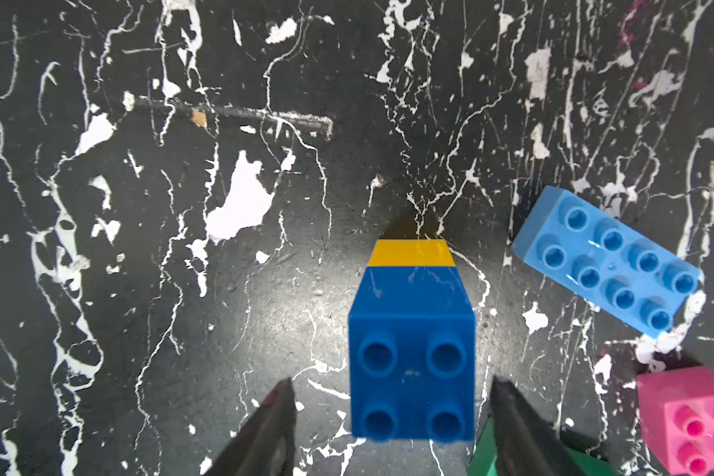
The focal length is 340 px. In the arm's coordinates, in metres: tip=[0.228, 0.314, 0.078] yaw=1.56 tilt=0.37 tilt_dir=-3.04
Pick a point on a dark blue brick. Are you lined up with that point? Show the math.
Dark blue brick: at (412, 358)
Where the gripper would land: (400, 396)
Error right in the picture: about 0.003 m
Error up in the picture: about 0.017 m
Picture right, in the arm's axes = (cos(yaw), sin(yaw)) = (cos(1.56), sin(1.56)) = (0.011, 1.000)
Picture up, in the arm's axes = (-sin(yaw), cos(yaw)) = (-1.000, 0.011)
Move = error right * picture right + error up * picture up = 0.003 * (0.011, 1.000) + 0.017 * (-1.000, 0.011) = (-0.017, 0.003) m
Goal = tip + move = (0.228, 0.314) + (-0.017, 0.003) = (0.211, 0.317) m
Distance to move = sqrt((-0.017)^2 + 0.003^2) = 0.017 m
Lined up (within 0.02 m)? 0.017 < 0.02, so yes
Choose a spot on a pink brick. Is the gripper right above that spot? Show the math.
Pink brick: at (691, 422)
Where the gripper would land: (400, 396)
Error right in the picture: about 0.116 m
Error up in the picture: about -0.037 m
Picture right, in the arm's axes = (cos(yaw), sin(yaw)) = (cos(1.56), sin(1.56)) = (0.011, 1.000)
Picture up, in the arm's axes = (-sin(yaw), cos(yaw)) = (-1.000, 0.011)
Move = error right * picture right + error up * picture up = 0.116 * (0.011, 1.000) + (-0.037) * (-1.000, 0.011) = (0.038, 0.116) m
Goal = tip + move = (0.228, 0.314) + (0.038, 0.116) = (0.266, 0.430) m
Distance to move = sqrt(0.038^2 + 0.116^2) = 0.122 m
Lined up (within 0.02 m)? 0.122 >= 0.02, so no
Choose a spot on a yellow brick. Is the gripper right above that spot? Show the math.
Yellow brick: at (412, 254)
Where the gripper would land: (400, 396)
Error right in the picture: about 0.003 m
Error up in the picture: about 0.028 m
Picture right, in the arm's axes = (cos(yaw), sin(yaw)) = (cos(1.56), sin(1.56)) = (0.011, 1.000)
Picture up, in the arm's axes = (-sin(yaw), cos(yaw)) = (-1.000, 0.011)
Move = error right * picture right + error up * picture up = 0.003 * (0.011, 1.000) + 0.028 * (-1.000, 0.011) = (-0.028, 0.003) m
Goal = tip + move = (0.228, 0.314) + (-0.028, 0.003) = (0.200, 0.317) m
Distance to move = sqrt((-0.028)^2 + 0.003^2) = 0.028 m
Lined up (within 0.02 m)? 0.028 >= 0.02, so no
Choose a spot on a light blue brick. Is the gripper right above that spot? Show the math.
Light blue brick: at (606, 260)
Where the gripper would land: (400, 396)
Error right in the picture: about 0.081 m
Error up in the picture: about 0.025 m
Picture right, in the arm's axes = (cos(yaw), sin(yaw)) = (cos(1.56), sin(1.56)) = (0.011, 1.000)
Picture up, in the arm's axes = (-sin(yaw), cos(yaw)) = (-1.000, 0.011)
Move = error right * picture right + error up * picture up = 0.081 * (0.011, 1.000) + 0.025 * (-1.000, 0.011) = (-0.024, 0.081) m
Goal = tip + move = (0.228, 0.314) + (-0.024, 0.081) = (0.204, 0.395) m
Distance to move = sqrt((-0.024)^2 + 0.081^2) = 0.084 m
Lined up (within 0.02 m)? 0.084 >= 0.02, so no
